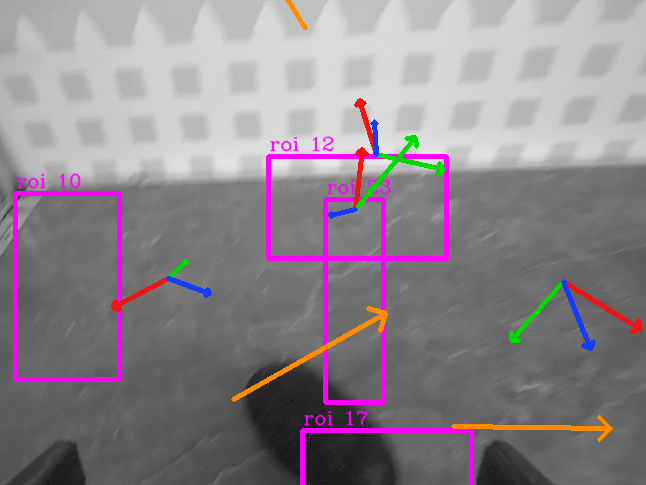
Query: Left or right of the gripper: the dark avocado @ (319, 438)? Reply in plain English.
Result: For the dark avocado @ (319, 438), it's right.
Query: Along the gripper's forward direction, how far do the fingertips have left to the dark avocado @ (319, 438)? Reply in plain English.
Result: 0.083 meters from the fingertips.
